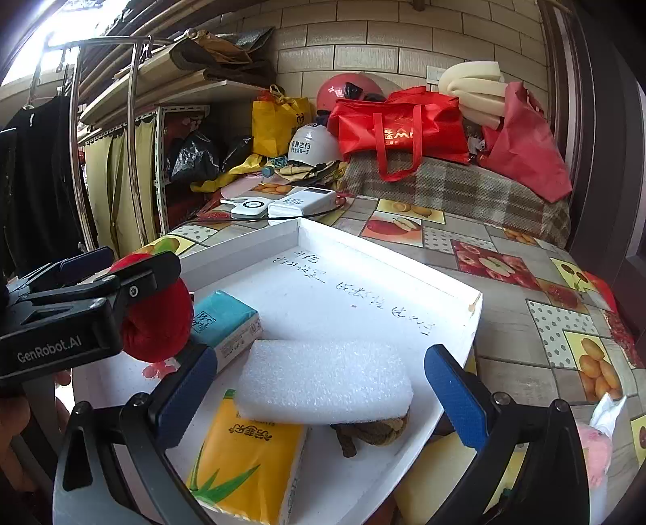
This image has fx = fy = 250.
Of the two, the spot at pixel (473,255) and the spot at pixel (175,387), which is closest to the camera?
A. the spot at pixel (473,255)
B. the spot at pixel (175,387)
B
Please report the distance between the lens and the spot at pixel (165,308).
A. 1.3 inches
B. 4.6 inches
C. 0.7 inches
D. 2.4 inches
B
How much more remote from the camera is the spot at pixel (397,153) than the spot at pixel (159,269)?
A. 10.0 inches
B. 19.5 inches
B
I want the one farther from the camera, the spot at pixel (325,109) or the spot at pixel (390,141).
A. the spot at pixel (390,141)
B. the spot at pixel (325,109)
B
In three-dimensional space, how far apart are the spot at pixel (159,269) and the spot at pixel (390,141)?
A. 5.9 inches
B. 25.6 inches
C. 12.3 inches
B
